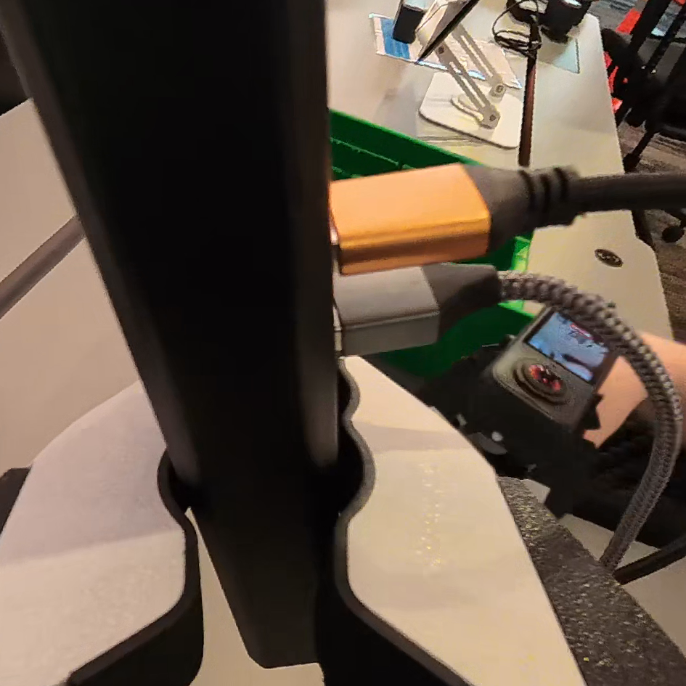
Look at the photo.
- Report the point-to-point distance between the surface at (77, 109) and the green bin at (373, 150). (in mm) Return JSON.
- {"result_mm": 591}
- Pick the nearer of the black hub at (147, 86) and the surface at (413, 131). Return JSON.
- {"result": "black hub at (147, 86)"}
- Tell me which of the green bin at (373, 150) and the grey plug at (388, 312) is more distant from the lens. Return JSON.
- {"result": "green bin"}
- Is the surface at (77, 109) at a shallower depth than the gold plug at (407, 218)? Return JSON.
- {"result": true}
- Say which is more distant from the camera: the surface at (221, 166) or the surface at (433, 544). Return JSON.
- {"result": "surface at (433, 544)"}
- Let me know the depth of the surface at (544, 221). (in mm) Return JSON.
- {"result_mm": 76}
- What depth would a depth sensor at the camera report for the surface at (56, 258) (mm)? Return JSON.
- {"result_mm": 490}
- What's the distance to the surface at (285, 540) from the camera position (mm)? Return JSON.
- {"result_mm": 91}
